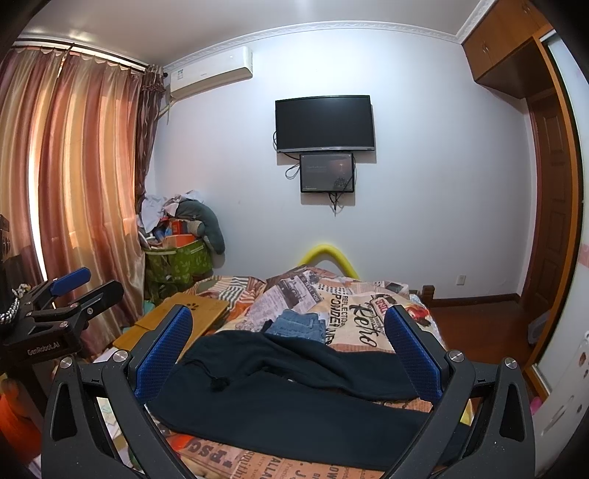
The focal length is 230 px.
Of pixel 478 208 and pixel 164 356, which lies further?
pixel 478 208

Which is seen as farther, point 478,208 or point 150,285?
point 150,285

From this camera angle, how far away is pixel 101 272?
1275 millimetres

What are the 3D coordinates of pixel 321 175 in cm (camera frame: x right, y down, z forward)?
(24.2, -50.1, 158.0)

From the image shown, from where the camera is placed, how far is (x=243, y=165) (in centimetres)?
177.4

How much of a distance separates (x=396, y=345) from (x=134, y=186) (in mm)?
2297

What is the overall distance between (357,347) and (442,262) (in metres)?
1.461

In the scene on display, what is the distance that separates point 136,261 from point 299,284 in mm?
1428

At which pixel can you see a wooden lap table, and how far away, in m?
[207,312], 0.969 m

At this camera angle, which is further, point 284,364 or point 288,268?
point 288,268

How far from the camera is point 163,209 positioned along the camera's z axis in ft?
6.054

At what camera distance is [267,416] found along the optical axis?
14.26 inches

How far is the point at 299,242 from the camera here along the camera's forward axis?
6.006ft

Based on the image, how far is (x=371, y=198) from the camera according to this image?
5.251 ft

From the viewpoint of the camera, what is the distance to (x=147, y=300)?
1.750m

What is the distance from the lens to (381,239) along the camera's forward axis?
1665 millimetres

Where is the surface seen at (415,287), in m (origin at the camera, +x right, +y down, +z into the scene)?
(1.079, 0.358, 1.690)

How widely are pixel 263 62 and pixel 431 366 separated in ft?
7.065
